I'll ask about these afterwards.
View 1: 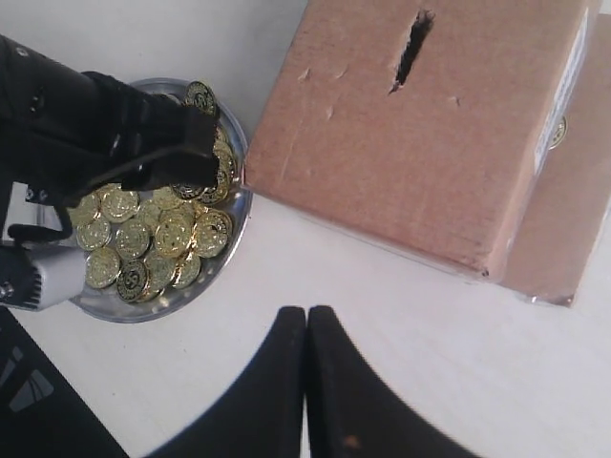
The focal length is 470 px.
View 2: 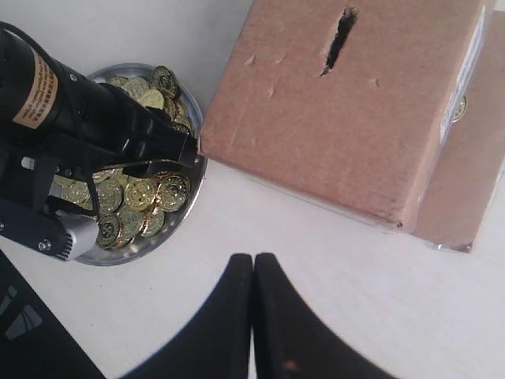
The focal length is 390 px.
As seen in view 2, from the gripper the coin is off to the left.
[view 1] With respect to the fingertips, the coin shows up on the left side of the frame.
